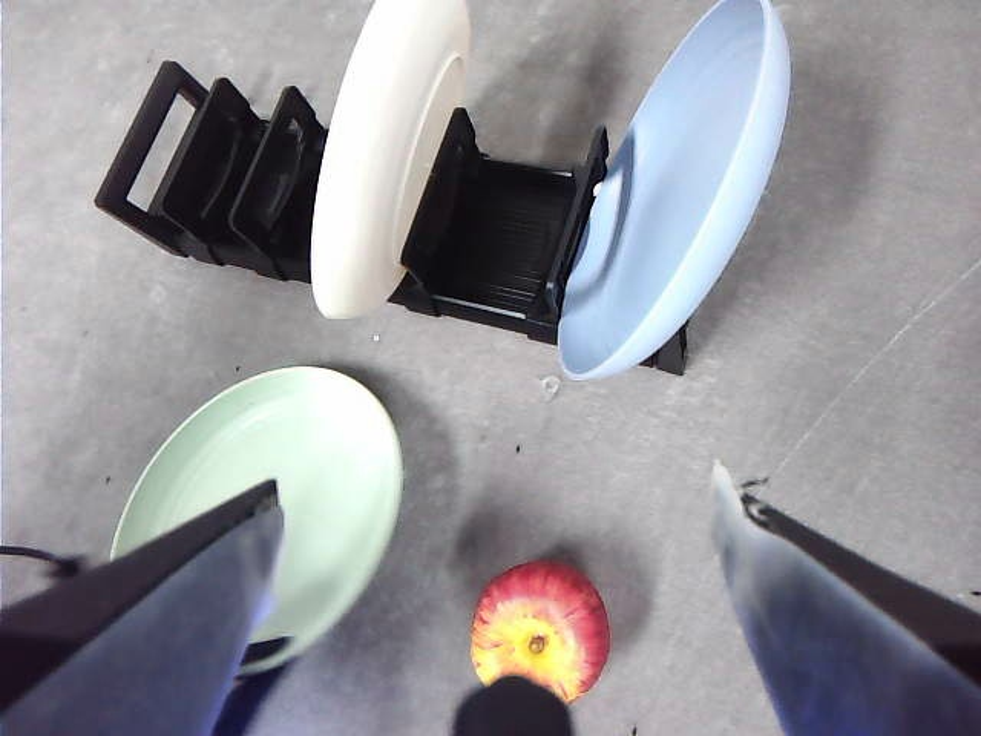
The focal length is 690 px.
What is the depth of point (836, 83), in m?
0.441
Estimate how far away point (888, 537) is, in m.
0.361
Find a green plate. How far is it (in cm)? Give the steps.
Location: (304, 428)
Edges: (184, 423), (366, 585)
Size in the image = sqrt((366 - 184)**2 + (585 - 423)**2) = 244 px
Physical size ~ 16.6 cm
Distance from the camera = focal length * physical size / size in the image = 690 * 16.6 / 244 = 46.9 cm
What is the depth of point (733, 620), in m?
0.368
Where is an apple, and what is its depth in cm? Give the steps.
Location: (540, 617)
Edges: (476, 614), (609, 641)
Size in the image = sqrt((609 - 476)**2 + (641 - 614)**2) = 136 px
Physical size ~ 6.6 cm
Distance from the camera = focal length * physical size / size in the image = 690 * 6.6 / 136 = 33.5 cm
